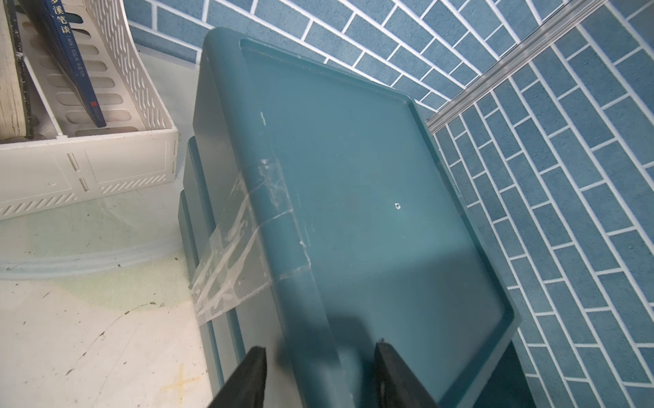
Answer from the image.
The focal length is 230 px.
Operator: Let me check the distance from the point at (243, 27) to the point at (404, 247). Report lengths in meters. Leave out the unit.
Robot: 0.426
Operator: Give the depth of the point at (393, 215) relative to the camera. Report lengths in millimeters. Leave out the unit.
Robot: 141
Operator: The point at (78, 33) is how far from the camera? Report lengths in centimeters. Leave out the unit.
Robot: 29.8
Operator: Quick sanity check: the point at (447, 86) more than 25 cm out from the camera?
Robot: Yes.
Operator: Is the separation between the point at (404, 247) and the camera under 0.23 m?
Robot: Yes.
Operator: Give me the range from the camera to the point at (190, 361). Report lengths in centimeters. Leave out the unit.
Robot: 23.8
